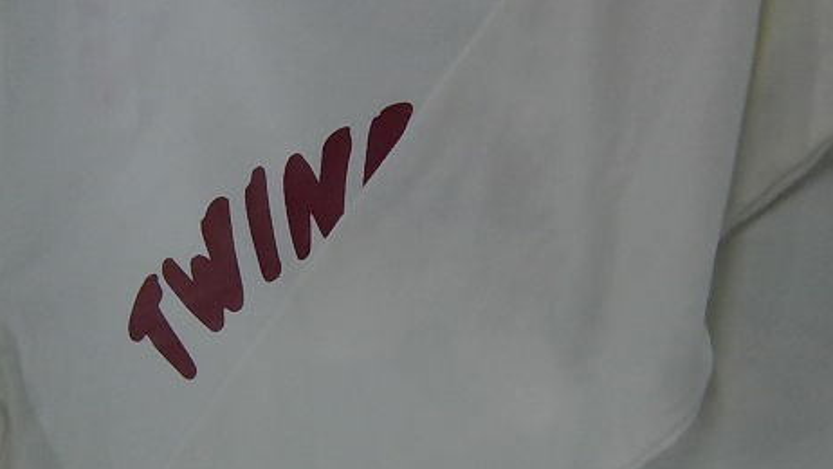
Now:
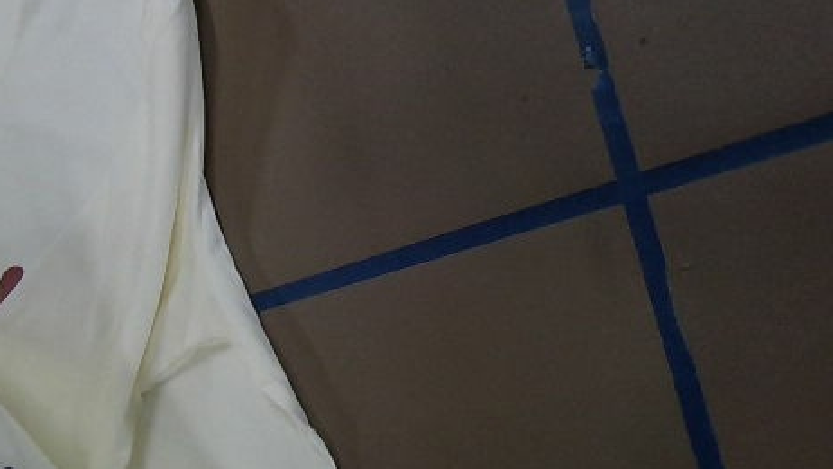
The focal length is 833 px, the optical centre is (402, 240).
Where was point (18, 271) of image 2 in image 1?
[403, 110]
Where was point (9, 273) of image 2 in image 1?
[385, 117]
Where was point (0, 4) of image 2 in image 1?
out of view
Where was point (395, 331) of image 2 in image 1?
out of view
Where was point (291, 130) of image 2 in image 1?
out of view
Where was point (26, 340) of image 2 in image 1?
[437, 213]
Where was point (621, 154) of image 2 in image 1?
out of view
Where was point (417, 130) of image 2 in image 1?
out of view
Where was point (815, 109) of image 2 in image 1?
out of view
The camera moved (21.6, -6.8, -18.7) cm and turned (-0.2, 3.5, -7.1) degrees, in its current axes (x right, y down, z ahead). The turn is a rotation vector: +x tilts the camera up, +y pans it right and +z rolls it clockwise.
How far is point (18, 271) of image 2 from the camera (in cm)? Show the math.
In image 1: (403, 110)
Lens distortion: small
Corrected for the turn = (403, 110) rotated by (0.2, -3.5, 7.1) degrees = (368, 105)
Shift in x = 368 - 18 = 350 px
Pixels from centre = 368 - 402 = -34 px
Depth = (focal length * move right - pixels from centre * move ahead) / shift = (833 * 21.6 - (-34) * (-18.7)) / 350 = (17992.8 - 635.8) / 350 = 17357 / 350 = 49.6 cm
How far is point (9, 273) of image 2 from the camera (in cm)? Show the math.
In image 1: (385, 117)
Lens distortion: small
Corrected for the turn = (385, 117) rotated by (0.2, -3.5, 7.1) degrees = (350, 109)
Shift in x = 350 - 9 = 341 px
Pixels from centre = 350 - 402 = -52 px
Depth = (focal length * move right - pixels from centre * move ahead) / shift = (833 * 21.6 - (-52) * (-18.7)) / 341 = (17992.8 - 972.4) / 341 = 17020.4 / 341 = 49.9 cm
